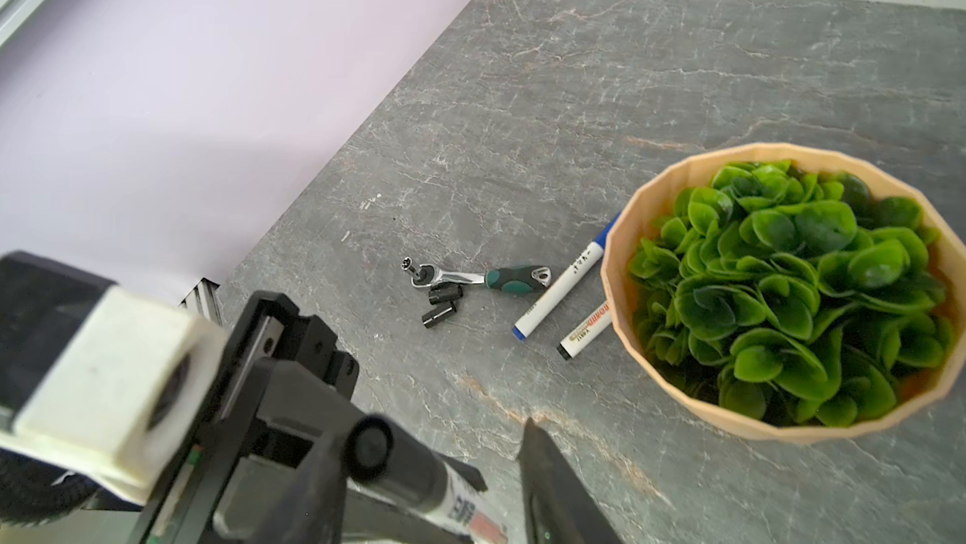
Q: Which way, left or right, should a helper shove the green-handled wrench at pixel x=474, y=278, as seen by the camera, so the gap between it and the gripper grows?
A: Right
Q: Starting at the camera, which would the arm touch after the shorter straight move, the potted plant at pixel x=789, y=288 or the black-capped pen at pixel x=584, y=335?
A: The potted plant
Q: Sweeping your eyes across the image from right to left, which do you reach first, the potted plant at pixel x=789, y=288 or the black-capped pen at pixel x=584, y=335?
A: The potted plant
Q: Were the green-handled wrench at pixel x=474, y=278 moved across to the gripper's other side, would it appear right of the gripper in the image?
A: No
Q: From the camera's perspective, should a hand pushing the black-capped pen at pixel x=584, y=335 sideways away from the gripper start on its right or left side?
A: Left
Q: Is 'go right' good advice for getting the gripper to the blue-capped pen at pixel x=557, y=288, judging by the camera view?
A: Yes
